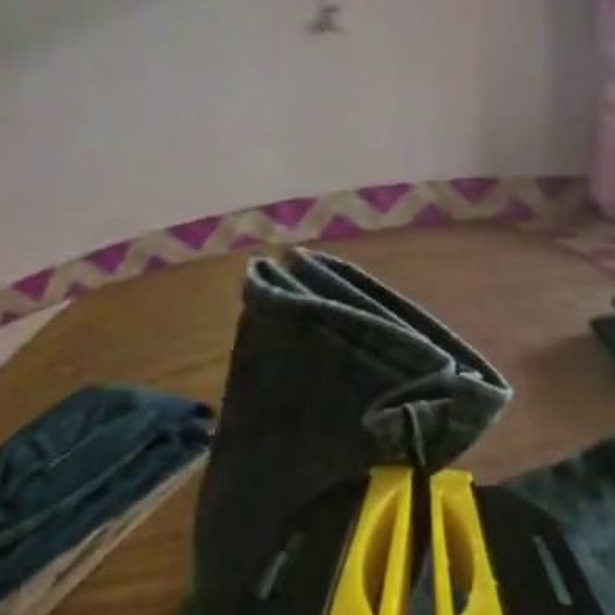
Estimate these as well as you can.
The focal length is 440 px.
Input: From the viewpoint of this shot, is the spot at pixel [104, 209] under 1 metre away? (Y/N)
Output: N
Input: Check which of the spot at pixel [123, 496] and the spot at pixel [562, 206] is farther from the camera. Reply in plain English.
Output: The spot at pixel [562, 206] is further away.
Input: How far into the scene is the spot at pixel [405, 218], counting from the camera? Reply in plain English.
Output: The spot at pixel [405, 218] sits about 2.31 metres away.
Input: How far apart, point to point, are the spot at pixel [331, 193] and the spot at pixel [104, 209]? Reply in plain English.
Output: Around 1.15 metres.
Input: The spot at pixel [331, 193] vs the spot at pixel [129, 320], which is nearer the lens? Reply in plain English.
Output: That's the spot at pixel [129, 320].
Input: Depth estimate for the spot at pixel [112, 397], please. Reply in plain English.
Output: Depth: 0.78 metres.
